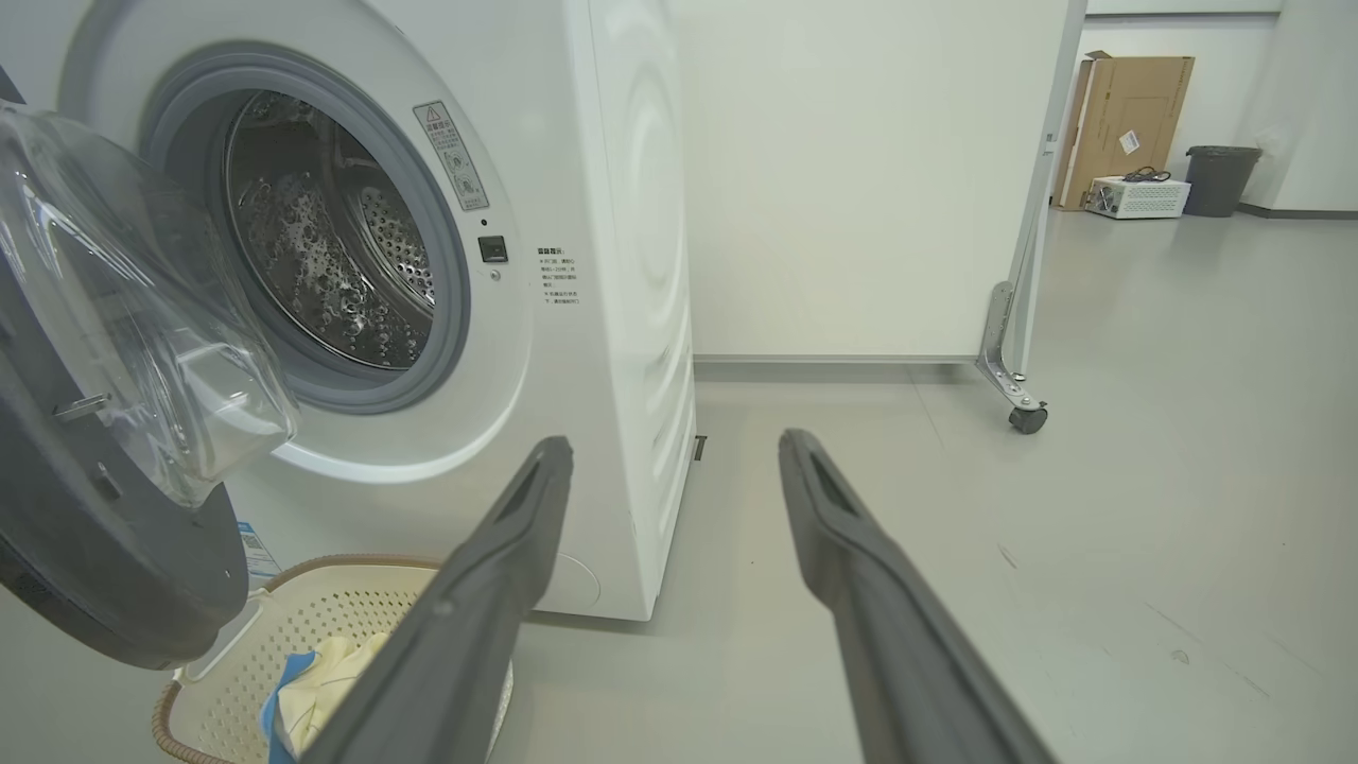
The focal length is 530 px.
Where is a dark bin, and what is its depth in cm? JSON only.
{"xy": [1219, 175], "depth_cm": 231.0}
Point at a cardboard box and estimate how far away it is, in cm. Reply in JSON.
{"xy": [1125, 106], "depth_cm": 228.3}
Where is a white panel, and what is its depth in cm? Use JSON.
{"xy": [849, 180], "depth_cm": 95.4}
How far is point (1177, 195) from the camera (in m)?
2.288
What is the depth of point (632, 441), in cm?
52.5
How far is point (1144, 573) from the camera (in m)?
0.658
